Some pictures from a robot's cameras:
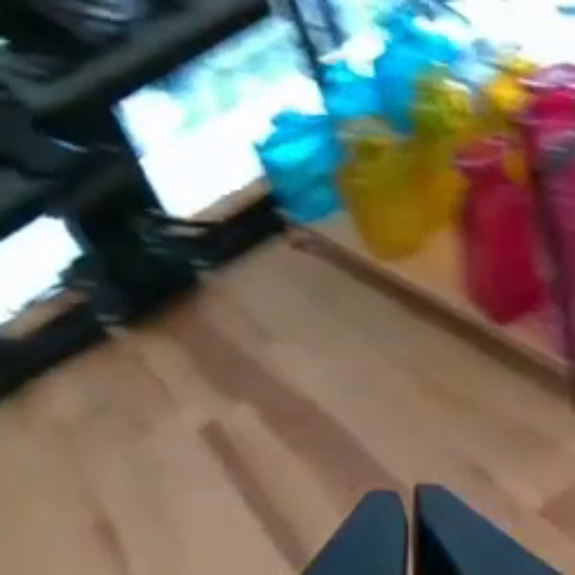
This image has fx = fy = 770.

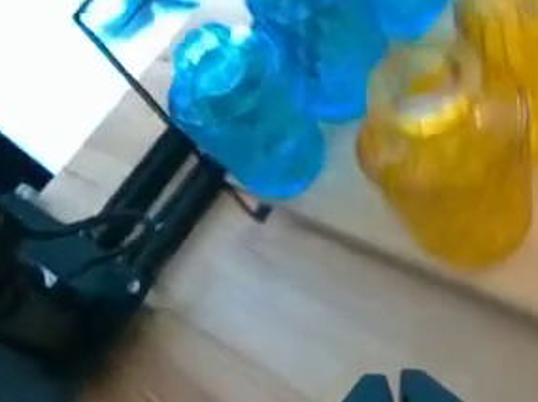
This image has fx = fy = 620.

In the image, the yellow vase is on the right.
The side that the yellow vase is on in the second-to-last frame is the right.
